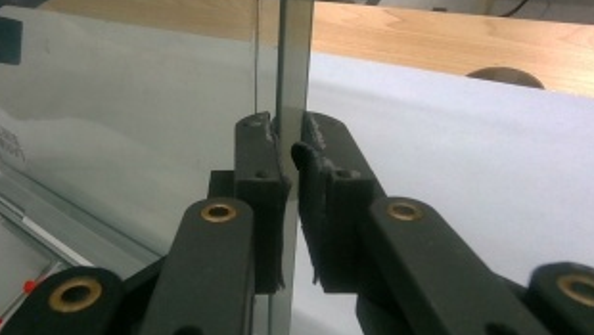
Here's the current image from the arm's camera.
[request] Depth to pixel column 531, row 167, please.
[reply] Around 0.214 m.
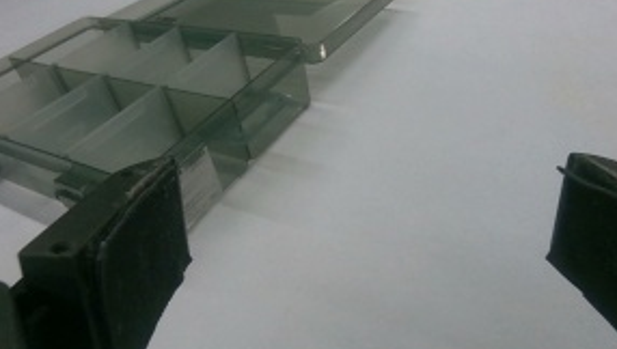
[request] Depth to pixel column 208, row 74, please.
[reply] Around 0.273 m.
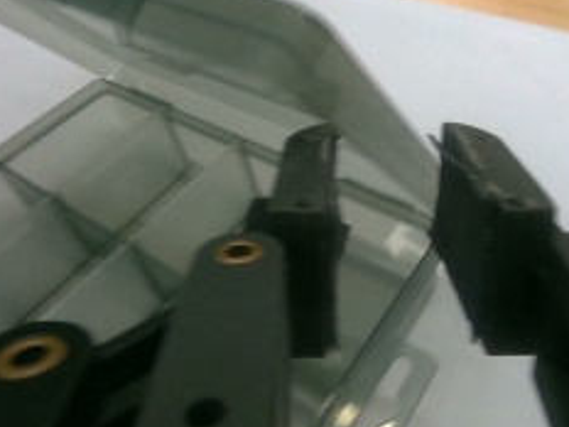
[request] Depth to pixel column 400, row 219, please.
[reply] Around 0.216 m.
